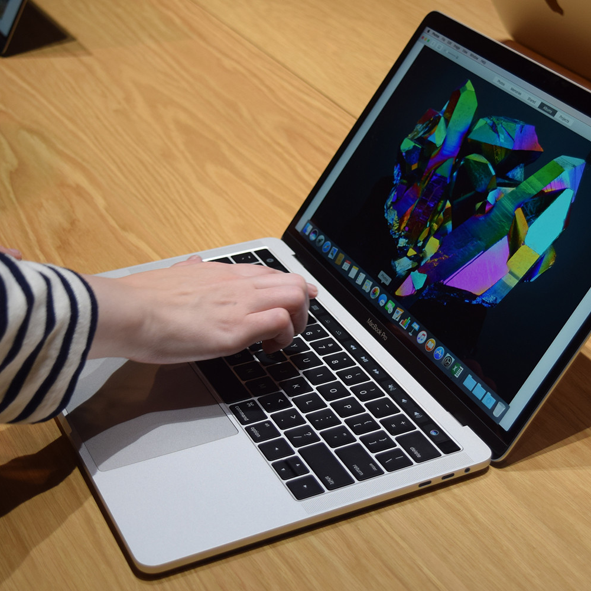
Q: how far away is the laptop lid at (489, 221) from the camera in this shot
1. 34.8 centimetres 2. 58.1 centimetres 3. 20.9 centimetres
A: 2
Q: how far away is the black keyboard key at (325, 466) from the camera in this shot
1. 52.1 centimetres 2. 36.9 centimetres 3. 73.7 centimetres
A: 1
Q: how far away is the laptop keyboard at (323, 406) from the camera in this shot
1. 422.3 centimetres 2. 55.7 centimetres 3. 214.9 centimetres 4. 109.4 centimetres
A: 2
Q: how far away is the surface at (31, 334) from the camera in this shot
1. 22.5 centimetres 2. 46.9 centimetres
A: 2
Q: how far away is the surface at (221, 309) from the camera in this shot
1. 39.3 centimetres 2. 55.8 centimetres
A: 2
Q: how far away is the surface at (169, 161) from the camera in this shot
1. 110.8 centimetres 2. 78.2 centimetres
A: 2
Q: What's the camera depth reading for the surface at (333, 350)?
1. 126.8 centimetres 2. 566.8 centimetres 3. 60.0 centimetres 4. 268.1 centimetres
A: 3
